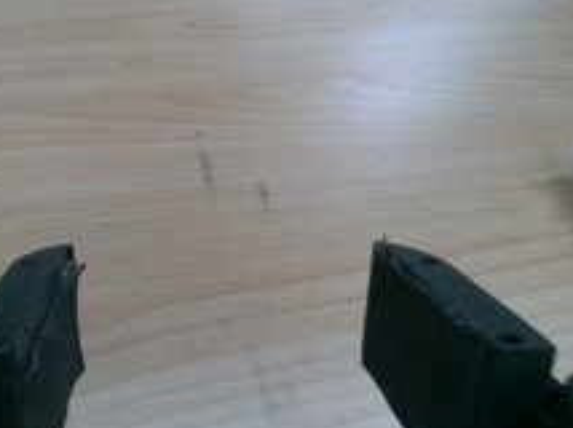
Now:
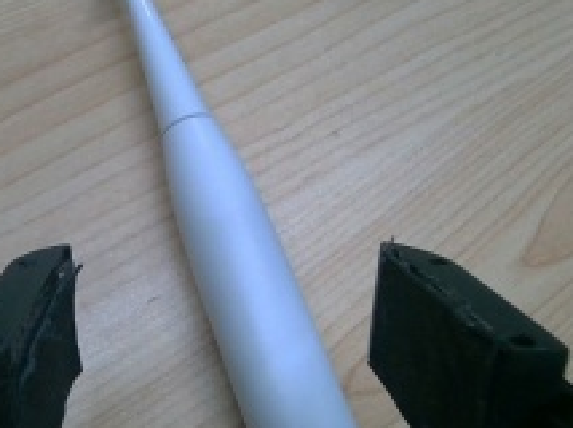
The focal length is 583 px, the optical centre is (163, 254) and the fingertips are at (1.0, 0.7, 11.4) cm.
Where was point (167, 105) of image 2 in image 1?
out of view
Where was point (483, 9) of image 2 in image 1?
out of view
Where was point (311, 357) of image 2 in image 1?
out of view
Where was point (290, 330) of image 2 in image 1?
out of view
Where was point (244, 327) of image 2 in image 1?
out of view
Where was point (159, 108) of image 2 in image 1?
out of view
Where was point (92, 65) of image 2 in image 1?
[560, 251]
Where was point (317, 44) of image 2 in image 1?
out of view
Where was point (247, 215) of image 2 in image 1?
out of view
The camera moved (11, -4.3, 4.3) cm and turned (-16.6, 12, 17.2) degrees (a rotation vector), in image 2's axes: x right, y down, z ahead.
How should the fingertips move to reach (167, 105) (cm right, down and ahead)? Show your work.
Match in image 1: out of view, so can't triangulate
Depth by eye ≈ 16.4 cm
Right of the camera = (x − centre x) × depth / focal length = (167 − 163) × 16.4 / 583 = 0.1 cm
Down from the camera = (y − centre y) × depth / focal length = (105 − 254) × 16.4 / 583 = -4.2 cm
Offset = (right, down, depth) − fingertips = (0.1, -4.2, 16.4) − (1.0, 0.7, 11.4) = (-0.9, -4.9, 5.0) cm
If I closed now, would that point be between the fingertips? no
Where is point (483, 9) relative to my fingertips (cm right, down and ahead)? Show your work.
Match in image 1: out of view, so can't triangulate
Depth by eye ≈ 20.5 cm
Right of the camera ≈ 11.4 cm
Down from the camera ≈ -8.7 cm
Offset = (right, down, depth) − fingertips = (11.4, -8.7, 20.5) − (1.0, 0.7, 11.4) = (10.4, -9.4, 9.1) cm
If I closed now, would that point be between the fingertips? no
